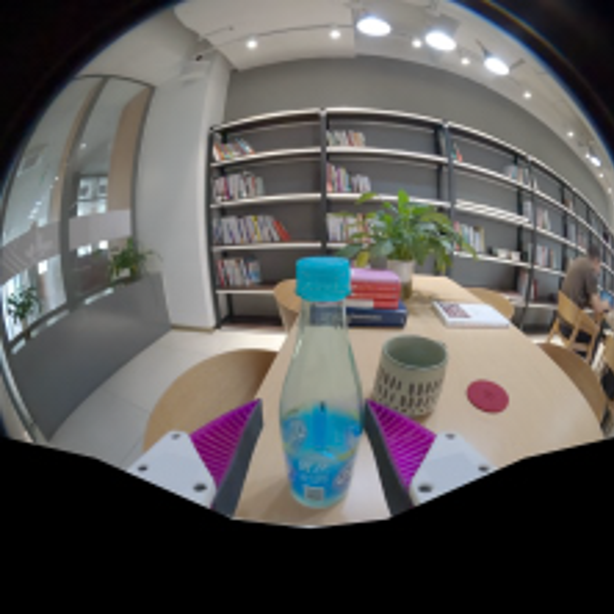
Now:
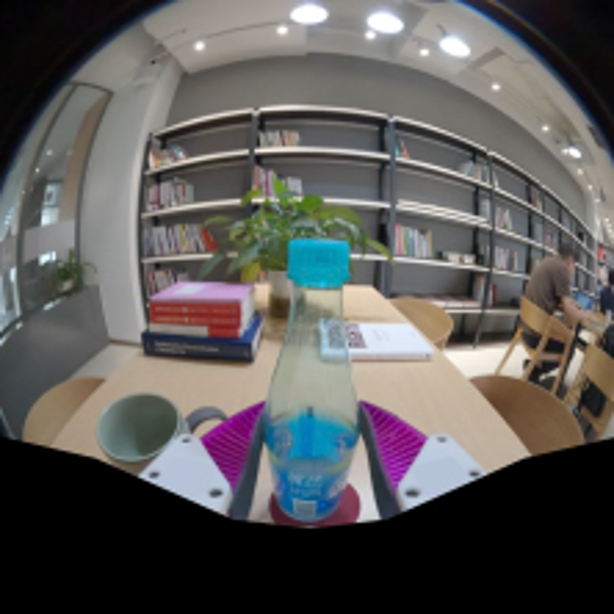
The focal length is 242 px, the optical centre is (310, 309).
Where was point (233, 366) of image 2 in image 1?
[388, 331]
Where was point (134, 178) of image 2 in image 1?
[198, 170]
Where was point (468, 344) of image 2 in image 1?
hidden
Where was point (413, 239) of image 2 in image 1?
[468, 235]
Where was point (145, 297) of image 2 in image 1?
[214, 284]
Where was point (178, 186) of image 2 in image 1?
[248, 179]
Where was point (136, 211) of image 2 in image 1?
[204, 201]
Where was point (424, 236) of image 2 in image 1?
[478, 233]
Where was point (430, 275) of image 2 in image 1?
[482, 269]
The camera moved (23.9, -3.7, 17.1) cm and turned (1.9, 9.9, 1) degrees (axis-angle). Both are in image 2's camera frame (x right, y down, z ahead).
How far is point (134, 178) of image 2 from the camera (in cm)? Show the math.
In image 1: (198, 170)
Lens distortion: too large to triangulate
Depth by eye: about 143.8 cm
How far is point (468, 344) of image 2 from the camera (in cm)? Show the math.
In image 1: hidden, so can't triangulate
Depth by eye: about 207.5 cm
